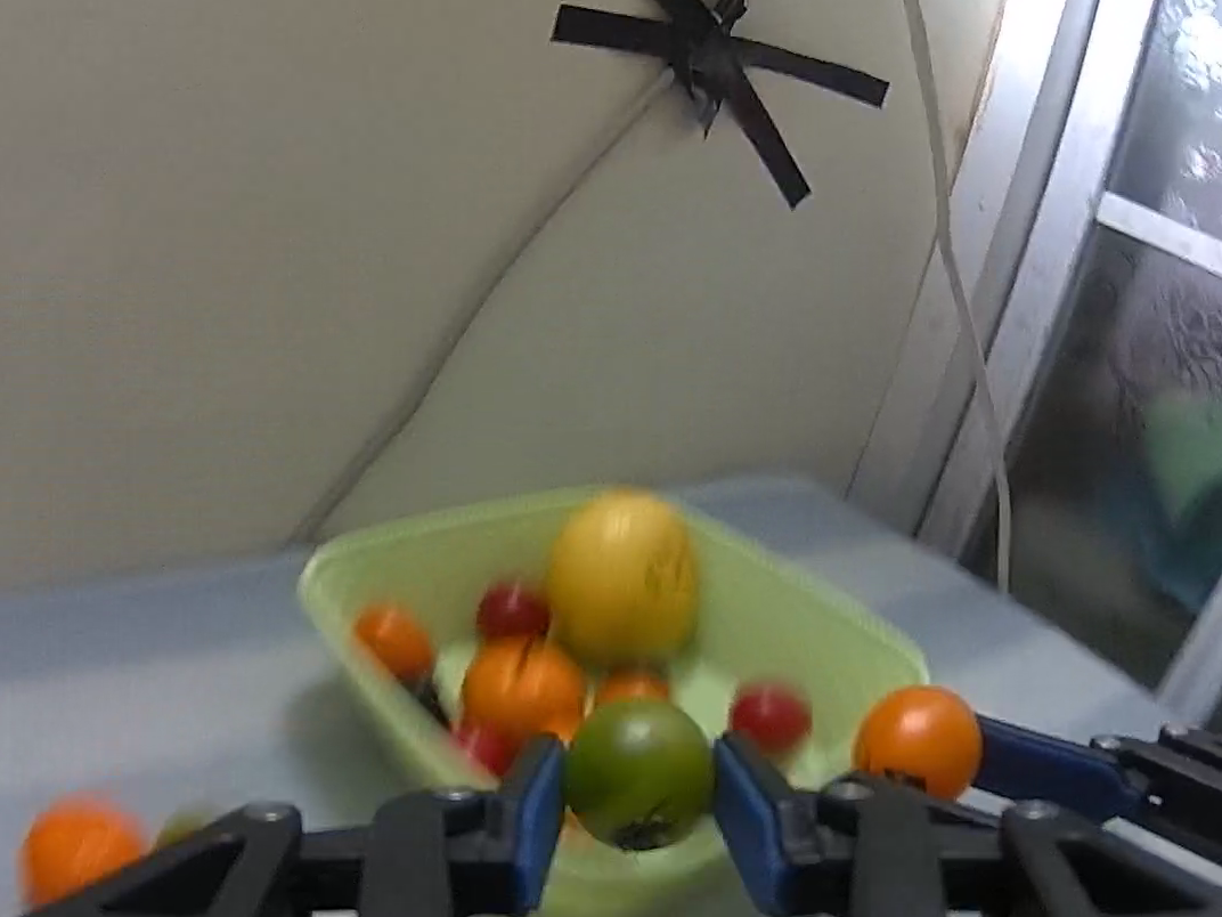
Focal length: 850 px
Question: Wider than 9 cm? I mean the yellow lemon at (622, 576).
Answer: no

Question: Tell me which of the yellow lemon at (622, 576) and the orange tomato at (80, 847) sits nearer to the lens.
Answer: the orange tomato

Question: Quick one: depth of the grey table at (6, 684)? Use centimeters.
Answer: 24.8 cm

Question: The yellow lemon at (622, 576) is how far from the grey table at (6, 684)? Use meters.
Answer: 0.242 m

